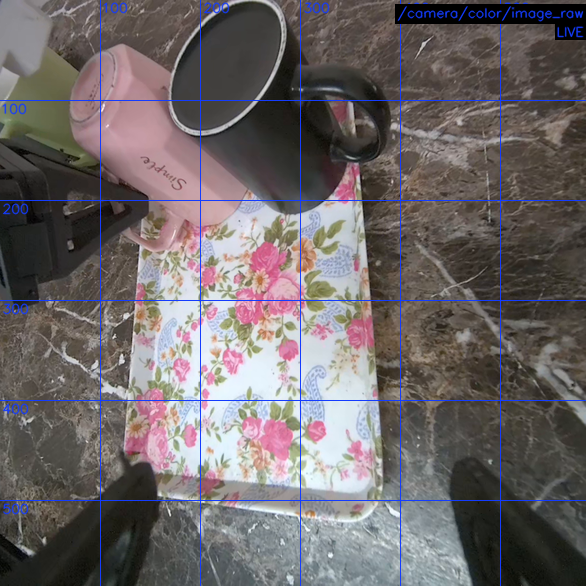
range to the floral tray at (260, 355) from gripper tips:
0.153 meters
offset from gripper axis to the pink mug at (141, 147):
Left: 0.101 meters, up: 0.070 meters
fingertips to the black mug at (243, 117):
0.150 meters
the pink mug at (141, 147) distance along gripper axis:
0.160 meters
